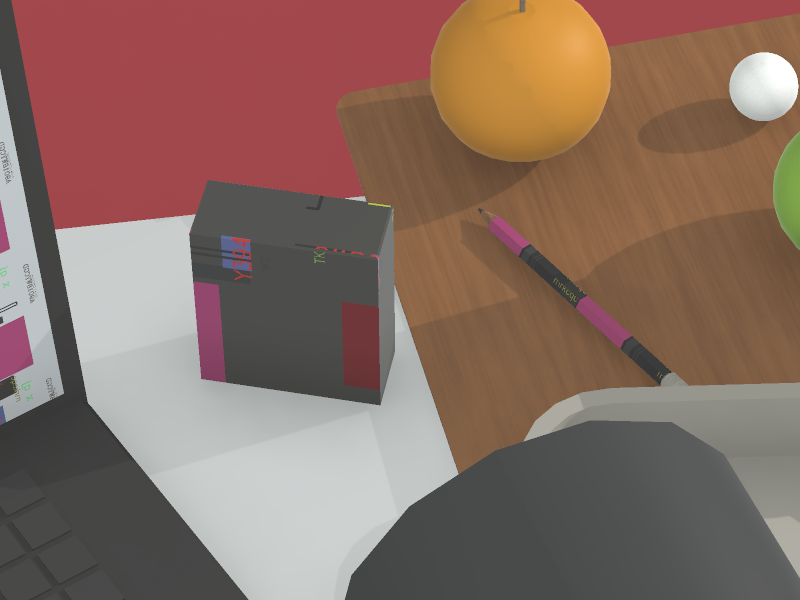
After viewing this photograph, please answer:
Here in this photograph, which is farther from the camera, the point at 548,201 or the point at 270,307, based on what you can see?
the point at 548,201

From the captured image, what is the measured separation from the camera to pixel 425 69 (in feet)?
5.414

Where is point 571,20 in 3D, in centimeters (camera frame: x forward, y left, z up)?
(121.0, -6.9, 11.2)

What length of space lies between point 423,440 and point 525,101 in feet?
0.486

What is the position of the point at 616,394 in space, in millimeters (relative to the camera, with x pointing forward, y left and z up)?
(1111, -80, -35)

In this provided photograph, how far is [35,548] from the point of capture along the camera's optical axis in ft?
3.594

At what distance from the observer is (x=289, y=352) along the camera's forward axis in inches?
45.05

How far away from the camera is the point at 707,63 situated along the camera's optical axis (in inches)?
50.61

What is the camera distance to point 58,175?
1.668 meters

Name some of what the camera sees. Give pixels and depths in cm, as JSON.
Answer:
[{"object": "pencil", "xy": [581, 301], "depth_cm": 118.2}]

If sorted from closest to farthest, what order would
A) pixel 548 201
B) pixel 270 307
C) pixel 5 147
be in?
pixel 5 147 < pixel 270 307 < pixel 548 201

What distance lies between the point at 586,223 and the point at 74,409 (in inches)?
8.90

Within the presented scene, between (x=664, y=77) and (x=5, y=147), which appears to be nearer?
(x=5, y=147)

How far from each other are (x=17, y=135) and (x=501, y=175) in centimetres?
25.6

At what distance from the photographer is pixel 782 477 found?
3.697ft

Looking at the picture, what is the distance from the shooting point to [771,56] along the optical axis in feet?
4.092

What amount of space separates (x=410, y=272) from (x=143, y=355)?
0.113m

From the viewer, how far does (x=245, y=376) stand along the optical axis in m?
1.160
